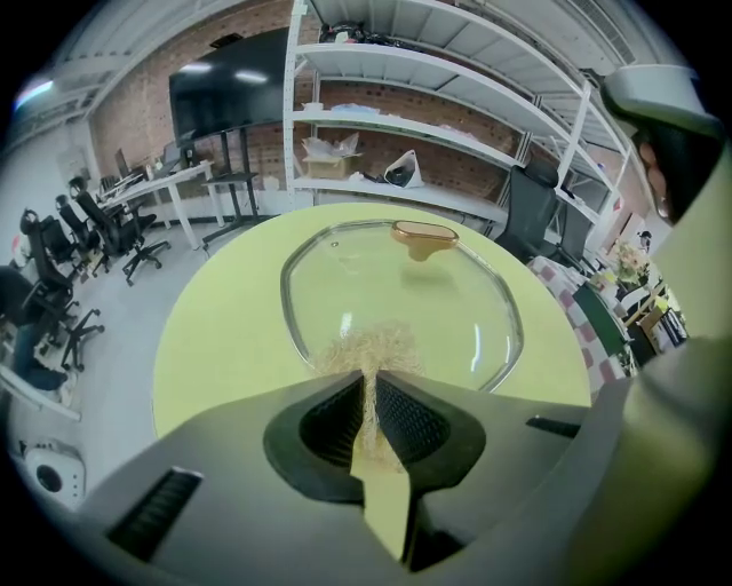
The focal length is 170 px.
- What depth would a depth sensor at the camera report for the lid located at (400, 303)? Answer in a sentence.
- The lid located at (400, 303) sits about 19.5 cm away.
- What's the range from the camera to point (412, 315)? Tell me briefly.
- Around 18.6 cm.
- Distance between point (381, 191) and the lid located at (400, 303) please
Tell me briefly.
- 109.0 cm
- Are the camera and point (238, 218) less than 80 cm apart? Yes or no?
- No.
